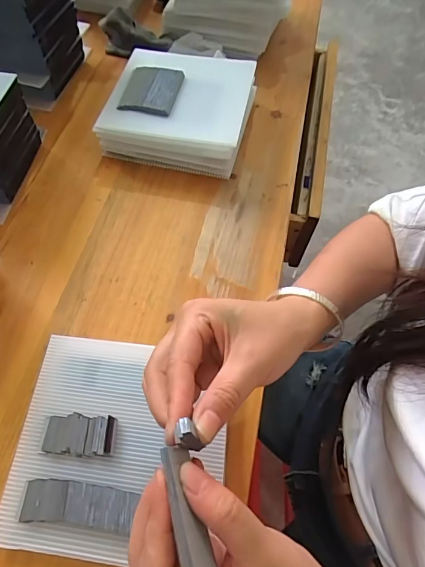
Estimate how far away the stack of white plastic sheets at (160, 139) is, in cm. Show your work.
Edges: (110, 95), (247, 122)
Physical span ≈ 17.2 cm
Apparent span = √((247 - 110)² + (122 - 95)²) = 140 px
Focal length ≈ 390 px
Distance = focal length · physical span / apparent span = 390 · 17.2 / 140 = 47.9 cm
